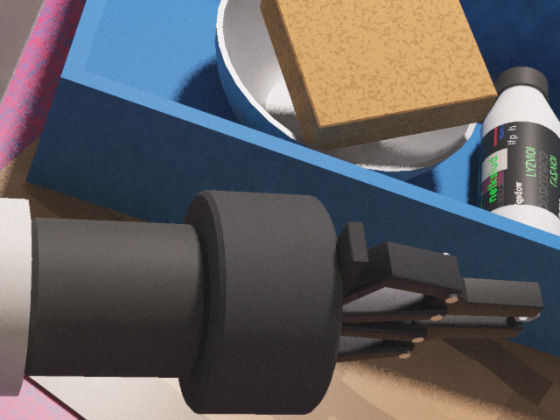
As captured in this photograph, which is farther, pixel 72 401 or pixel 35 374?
pixel 72 401

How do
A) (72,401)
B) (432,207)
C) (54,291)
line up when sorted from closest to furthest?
(54,291)
(72,401)
(432,207)

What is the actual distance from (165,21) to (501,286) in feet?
0.939

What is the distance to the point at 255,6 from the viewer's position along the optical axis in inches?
26.79

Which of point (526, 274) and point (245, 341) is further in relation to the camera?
point (526, 274)

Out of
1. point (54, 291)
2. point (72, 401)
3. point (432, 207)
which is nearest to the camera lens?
point (54, 291)

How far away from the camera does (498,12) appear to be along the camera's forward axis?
0.739 metres

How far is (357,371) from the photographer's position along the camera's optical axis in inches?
23.92

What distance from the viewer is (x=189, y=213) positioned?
481 millimetres

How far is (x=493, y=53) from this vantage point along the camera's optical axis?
76.3 cm

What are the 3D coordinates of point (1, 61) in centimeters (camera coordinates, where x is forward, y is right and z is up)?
(36.6, -7.9, 4.2)

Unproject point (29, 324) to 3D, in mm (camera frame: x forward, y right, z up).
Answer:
(425, -82, -38)

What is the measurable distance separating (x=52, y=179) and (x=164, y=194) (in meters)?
0.052

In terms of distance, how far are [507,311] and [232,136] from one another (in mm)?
149

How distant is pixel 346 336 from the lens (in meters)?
0.507

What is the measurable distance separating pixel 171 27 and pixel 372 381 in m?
0.223

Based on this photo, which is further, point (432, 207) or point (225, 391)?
point (432, 207)

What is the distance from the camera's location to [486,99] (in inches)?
24.21

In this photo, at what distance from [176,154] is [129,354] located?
15.8 cm

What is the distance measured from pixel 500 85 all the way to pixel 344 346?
26.9cm

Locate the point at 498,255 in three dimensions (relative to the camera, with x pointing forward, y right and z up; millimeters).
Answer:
(602, 102, -21)

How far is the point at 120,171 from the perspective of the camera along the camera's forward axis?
59.0 cm

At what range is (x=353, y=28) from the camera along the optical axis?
617mm
